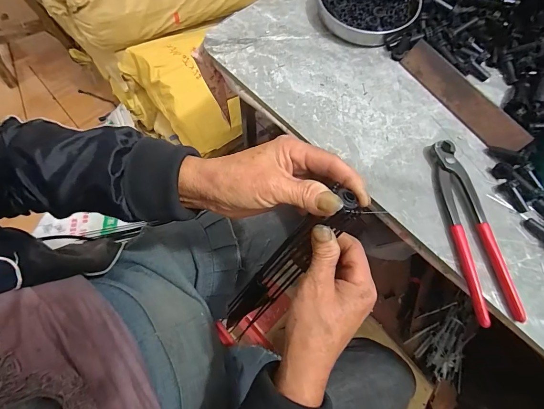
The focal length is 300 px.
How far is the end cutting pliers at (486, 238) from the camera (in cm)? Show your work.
Opposite edges: (439, 141), (523, 322)
True size parallel to the image plane ~ 21.8 cm
Size in the image = sqrt((523 - 439)**2 + (322 - 141)**2) = 200 px
Depth = focal length * true size / size in the image = 300 * 21.8 / 200 = 32.7 cm
